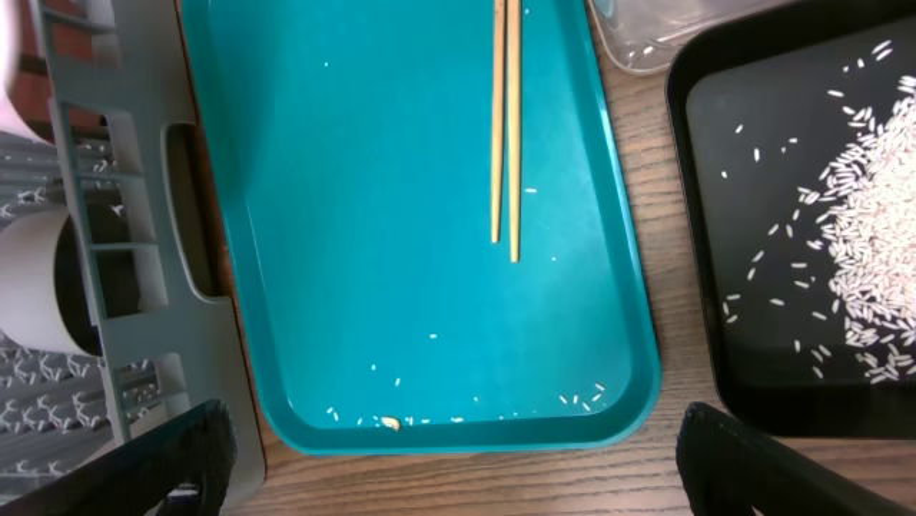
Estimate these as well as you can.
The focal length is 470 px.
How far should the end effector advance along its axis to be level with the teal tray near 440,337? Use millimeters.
192 mm
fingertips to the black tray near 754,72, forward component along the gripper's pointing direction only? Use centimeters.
17.8 cm
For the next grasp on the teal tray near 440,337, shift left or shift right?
left
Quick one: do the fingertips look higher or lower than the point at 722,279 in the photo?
lower
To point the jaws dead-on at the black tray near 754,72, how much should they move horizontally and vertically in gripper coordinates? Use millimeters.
right by 150 mm, then up by 59 mm
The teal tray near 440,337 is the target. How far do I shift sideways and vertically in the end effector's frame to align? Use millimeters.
left by 11 mm, then down by 110 mm
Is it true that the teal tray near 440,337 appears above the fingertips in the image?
yes
